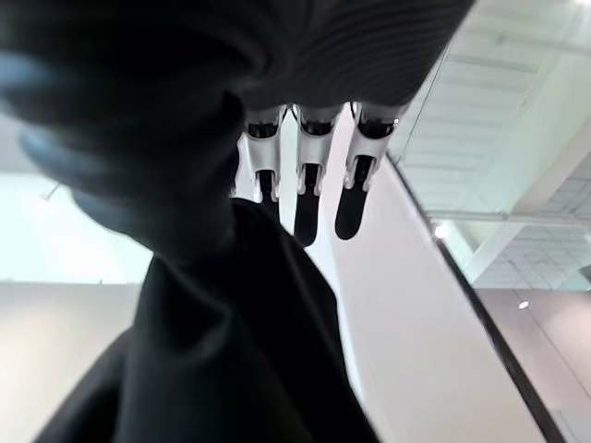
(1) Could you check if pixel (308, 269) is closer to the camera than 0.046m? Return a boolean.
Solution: False
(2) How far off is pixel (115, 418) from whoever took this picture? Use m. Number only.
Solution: 0.067
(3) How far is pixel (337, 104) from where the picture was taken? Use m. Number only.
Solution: 0.087
